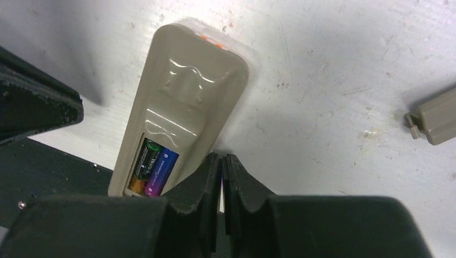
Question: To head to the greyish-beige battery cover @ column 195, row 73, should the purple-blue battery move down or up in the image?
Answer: Up

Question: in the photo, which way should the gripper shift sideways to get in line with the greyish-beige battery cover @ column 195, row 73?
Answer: Left

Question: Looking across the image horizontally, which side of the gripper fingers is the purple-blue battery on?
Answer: Left

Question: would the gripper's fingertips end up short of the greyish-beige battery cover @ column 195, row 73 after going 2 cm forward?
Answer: No

